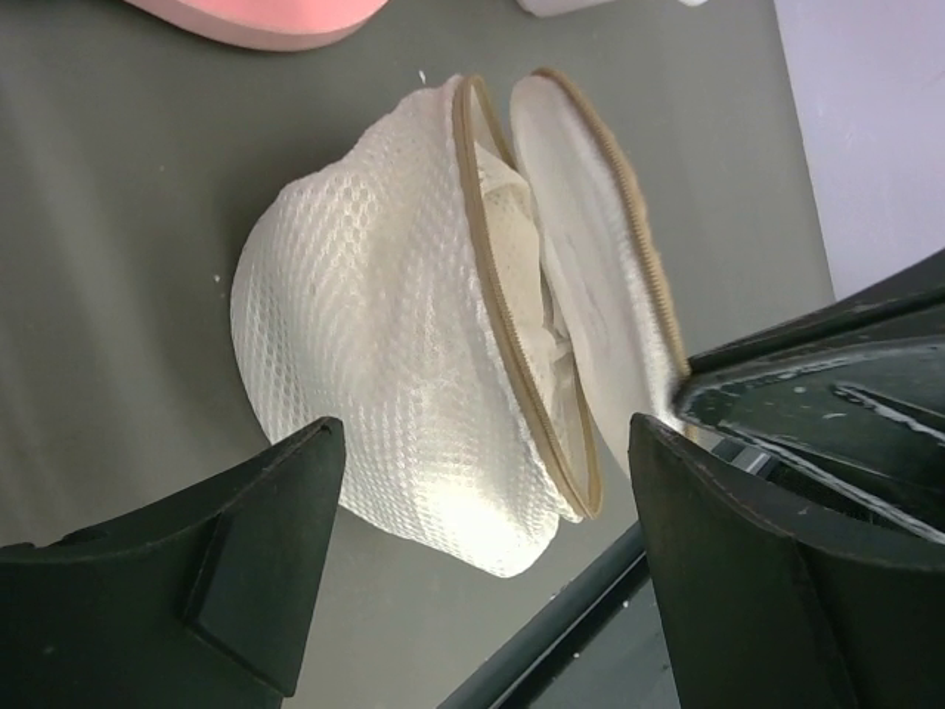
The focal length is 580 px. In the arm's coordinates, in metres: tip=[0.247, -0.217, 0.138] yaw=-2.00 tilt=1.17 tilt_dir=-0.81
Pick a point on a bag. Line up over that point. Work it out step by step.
Bag: pixel (448, 294)
Spot straight below the gripper: (397, 432)
Error right in the image ≈ 0.000 m
Error up in the image ≈ 0.038 m
Image right, in the arm's axes = (cos(yaw), sin(yaw)) = (cos(-2.00), sin(-2.00)) = (-0.416, -0.909)
Image up, in the arm's axes = (-sin(yaw), cos(yaw)) = (0.909, -0.416)
Move = error right · image right + error up · image up = 0.000 · (-0.416, -0.909) + 0.038 · (0.909, -0.416) = (0.035, -0.016) m
Target = tip + move = (0.247, -0.217) + (0.035, -0.016) = (0.282, -0.233) m
Distance to move = √(0.035² + (-0.016)²) = 0.038 m
Lined up to begin with (within 0.02 m)? 0.038 ≥ 0.02, so no
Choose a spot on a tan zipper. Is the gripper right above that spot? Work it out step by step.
Tan zipper: pixel (513, 350)
Spot straight below the gripper: (397, 432)
Error right in the image ≈ 0.009 m
Error up in the image ≈ 0.022 m
Image right, in the arm's axes = (cos(yaw), sin(yaw)) = (cos(-2.00), sin(-2.00)) = (-0.416, -0.909)
Image up, in the arm's axes = (-sin(yaw), cos(yaw)) = (0.909, -0.416)
Move = error right · image right + error up · image up = 0.009 · (-0.416, -0.909) + 0.022 · (0.909, -0.416) = (0.016, -0.017) m
Target = tip + move = (0.247, -0.217) + (0.016, -0.017) = (0.263, -0.234) m
Distance to move = √(0.016² + (-0.017)²) = 0.023 m
Lined up (within 0.02 m)? 0.023 ≥ 0.02, so no
